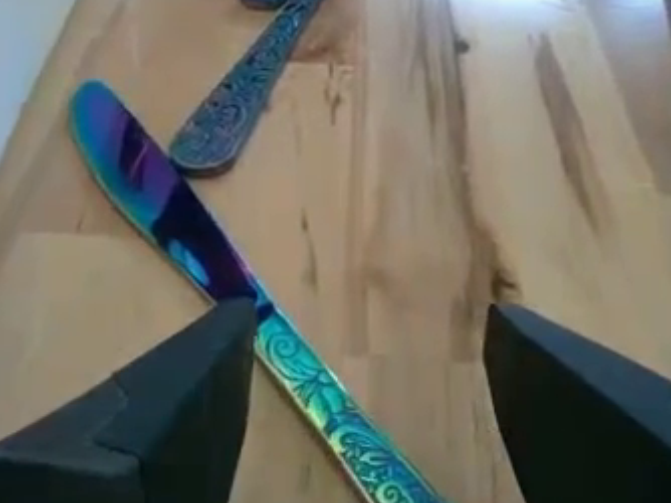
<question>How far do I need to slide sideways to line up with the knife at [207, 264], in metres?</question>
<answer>Left 0.036 m.</answer>
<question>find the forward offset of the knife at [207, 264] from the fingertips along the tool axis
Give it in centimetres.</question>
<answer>5.3 cm.</answer>
